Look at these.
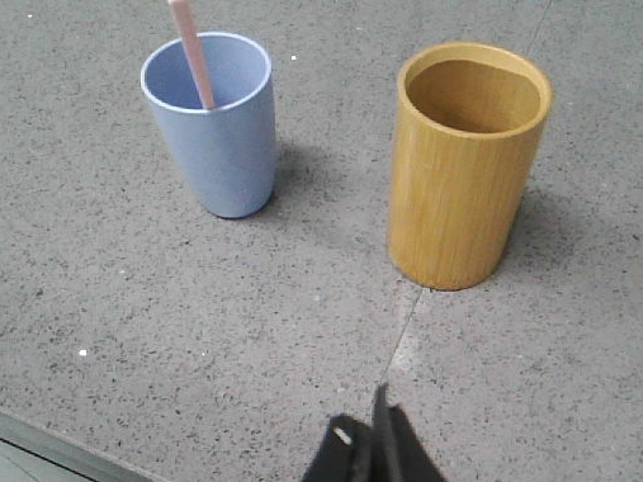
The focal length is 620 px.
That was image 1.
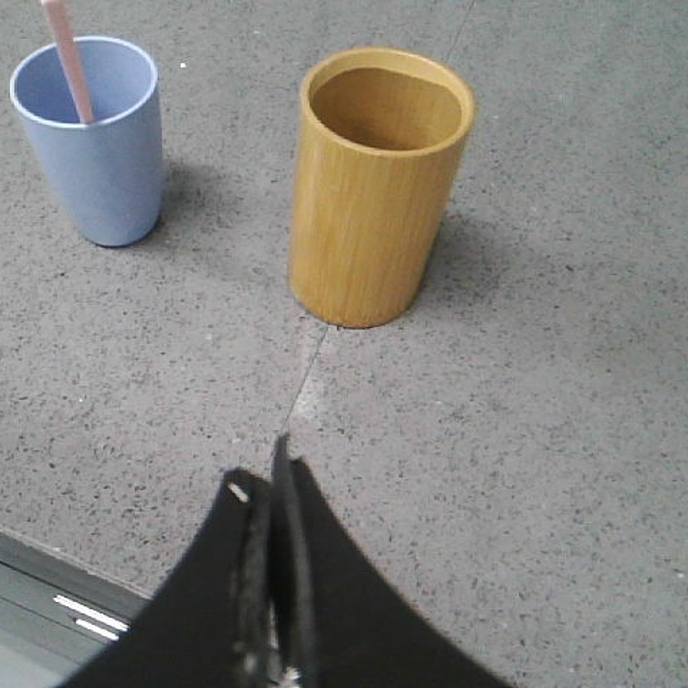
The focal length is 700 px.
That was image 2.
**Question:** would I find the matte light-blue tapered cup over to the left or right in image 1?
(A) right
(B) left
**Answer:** (B)

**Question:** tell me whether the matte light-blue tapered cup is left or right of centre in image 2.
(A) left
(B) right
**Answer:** (A)

